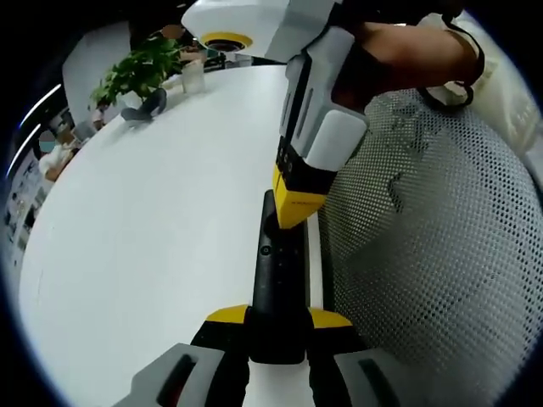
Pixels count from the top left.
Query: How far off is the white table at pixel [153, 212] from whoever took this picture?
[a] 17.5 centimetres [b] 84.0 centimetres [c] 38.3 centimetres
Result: a
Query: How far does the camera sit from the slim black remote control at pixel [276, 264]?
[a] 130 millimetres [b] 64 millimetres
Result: a
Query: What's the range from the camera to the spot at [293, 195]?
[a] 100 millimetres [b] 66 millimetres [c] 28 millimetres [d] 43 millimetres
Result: a
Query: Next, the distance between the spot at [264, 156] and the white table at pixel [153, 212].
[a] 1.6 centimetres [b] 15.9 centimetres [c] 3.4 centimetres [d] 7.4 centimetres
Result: b
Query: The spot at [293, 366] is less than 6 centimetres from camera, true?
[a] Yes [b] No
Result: b
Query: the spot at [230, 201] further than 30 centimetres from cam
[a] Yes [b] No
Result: b
